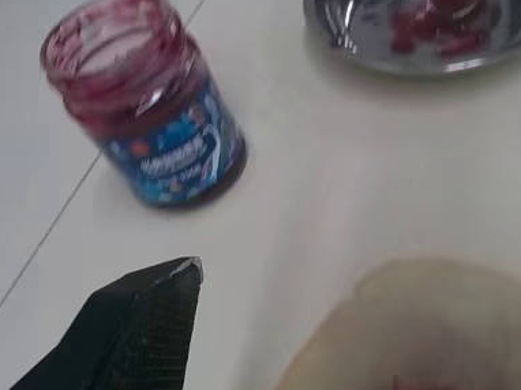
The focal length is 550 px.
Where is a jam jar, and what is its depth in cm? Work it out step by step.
Position in the image: (130, 72)
Opposite edges: (90, 136), (207, 65)
Apparent span = sqrt((207 - 90)^2 + (136 - 65)^2) = 137 px
True span: about 5.3 cm
Distance from the camera = focal length * true span / apparent span = 550 * 5.3 / 137 = 21.3 cm
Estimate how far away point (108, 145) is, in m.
0.215
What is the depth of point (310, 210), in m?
0.234
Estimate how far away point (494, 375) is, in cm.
16.6
